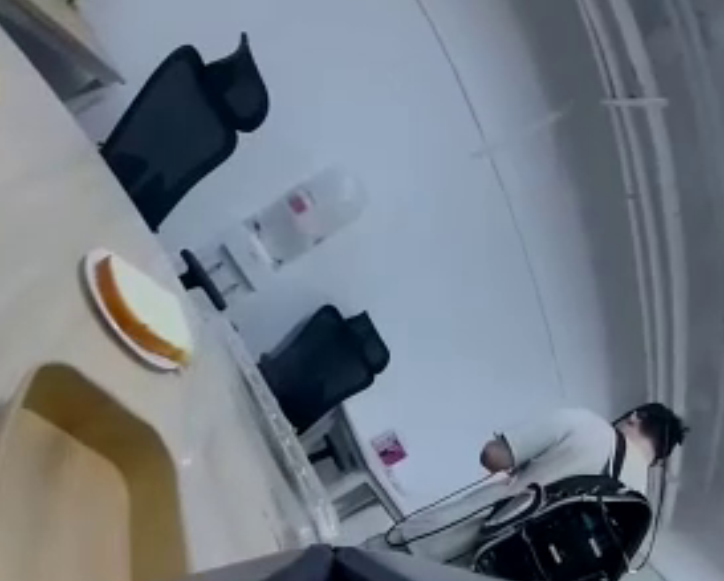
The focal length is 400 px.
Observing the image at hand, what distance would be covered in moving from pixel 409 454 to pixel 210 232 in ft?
5.706

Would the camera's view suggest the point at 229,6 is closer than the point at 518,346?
Yes

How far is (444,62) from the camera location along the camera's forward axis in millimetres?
1889

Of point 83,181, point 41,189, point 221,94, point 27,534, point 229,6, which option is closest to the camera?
point 27,534

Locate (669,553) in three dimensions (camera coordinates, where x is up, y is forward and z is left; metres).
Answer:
(-2.300, 2.762, -2.955)

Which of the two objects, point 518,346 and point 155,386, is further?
point 518,346

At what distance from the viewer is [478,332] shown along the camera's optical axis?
228.4 cm

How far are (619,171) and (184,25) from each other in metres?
2.537

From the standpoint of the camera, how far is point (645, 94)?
1.613m

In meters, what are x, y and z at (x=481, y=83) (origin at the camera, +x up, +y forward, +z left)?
(1.068, 1.966, -0.614)

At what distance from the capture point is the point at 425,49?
184.9cm

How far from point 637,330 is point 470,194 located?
1.841m

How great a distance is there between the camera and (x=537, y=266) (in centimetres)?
230.9

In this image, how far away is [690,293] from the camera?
7.451ft

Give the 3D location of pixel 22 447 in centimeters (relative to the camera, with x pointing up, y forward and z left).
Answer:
(-7.5, 15.2, 17.4)

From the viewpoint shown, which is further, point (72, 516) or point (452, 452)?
point (452, 452)

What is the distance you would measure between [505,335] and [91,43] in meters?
2.435

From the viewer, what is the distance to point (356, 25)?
5.680 ft

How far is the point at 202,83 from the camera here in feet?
3.157

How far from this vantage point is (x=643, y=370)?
9.590ft

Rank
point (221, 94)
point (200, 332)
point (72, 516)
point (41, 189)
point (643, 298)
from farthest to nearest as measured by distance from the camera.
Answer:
point (643, 298), point (221, 94), point (200, 332), point (41, 189), point (72, 516)

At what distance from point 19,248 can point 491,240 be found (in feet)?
7.096

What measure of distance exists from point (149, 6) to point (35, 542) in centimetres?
204.0
